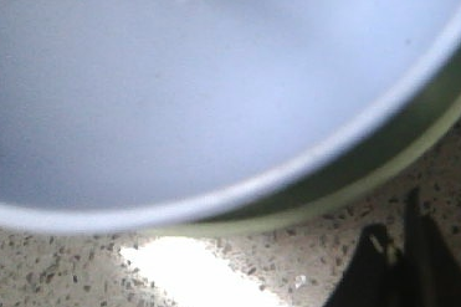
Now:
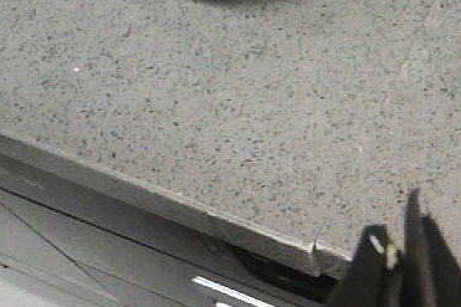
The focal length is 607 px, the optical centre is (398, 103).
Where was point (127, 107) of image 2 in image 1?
out of view
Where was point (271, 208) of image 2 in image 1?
out of view
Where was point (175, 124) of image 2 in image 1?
out of view
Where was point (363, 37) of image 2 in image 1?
out of view
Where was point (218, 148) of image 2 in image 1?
out of view
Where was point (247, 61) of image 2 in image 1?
out of view
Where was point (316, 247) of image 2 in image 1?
out of view
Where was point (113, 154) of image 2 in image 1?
out of view
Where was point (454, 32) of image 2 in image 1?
out of view
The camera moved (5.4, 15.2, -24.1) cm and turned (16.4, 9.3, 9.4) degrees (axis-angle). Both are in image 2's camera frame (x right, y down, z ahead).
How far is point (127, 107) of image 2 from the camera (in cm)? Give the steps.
In image 1: out of view, so can't triangulate
Depth: about 33.7 cm
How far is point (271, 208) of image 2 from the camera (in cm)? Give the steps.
In image 1: out of view, so can't triangulate
Depth: about 30.2 cm
